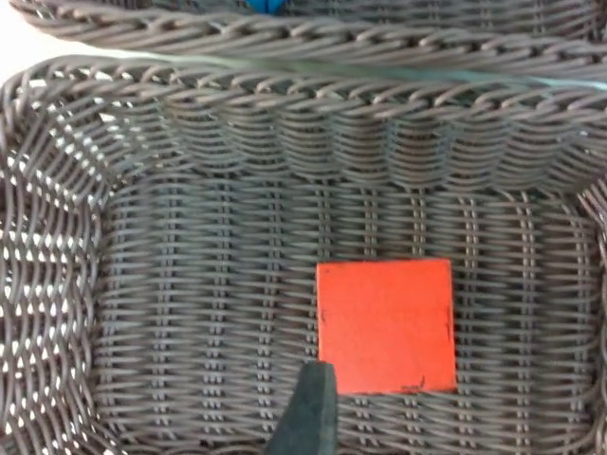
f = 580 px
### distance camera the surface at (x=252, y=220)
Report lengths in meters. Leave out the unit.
0.263

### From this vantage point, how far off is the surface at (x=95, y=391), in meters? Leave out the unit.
0.261

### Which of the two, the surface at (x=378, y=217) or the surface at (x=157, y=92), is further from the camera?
surface at (x=378, y=217)

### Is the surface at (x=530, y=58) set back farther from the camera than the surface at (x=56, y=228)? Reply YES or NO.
NO.

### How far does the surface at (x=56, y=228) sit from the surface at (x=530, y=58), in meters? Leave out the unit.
0.202

